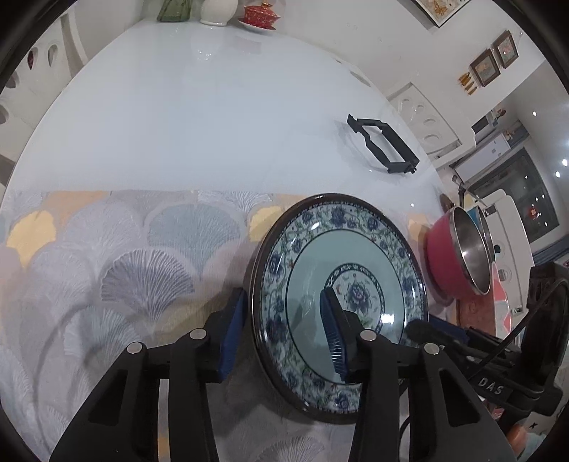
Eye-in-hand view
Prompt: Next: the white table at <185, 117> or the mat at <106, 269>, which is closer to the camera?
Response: the mat

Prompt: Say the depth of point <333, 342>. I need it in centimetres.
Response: 8.5 centimetres

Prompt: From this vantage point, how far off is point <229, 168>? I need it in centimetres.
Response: 17.2 centimetres

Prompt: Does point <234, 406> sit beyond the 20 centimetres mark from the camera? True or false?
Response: false

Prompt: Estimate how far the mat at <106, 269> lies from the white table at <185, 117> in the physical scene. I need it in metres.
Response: 0.158 metres

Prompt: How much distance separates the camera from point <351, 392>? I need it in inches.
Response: 4.7 inches

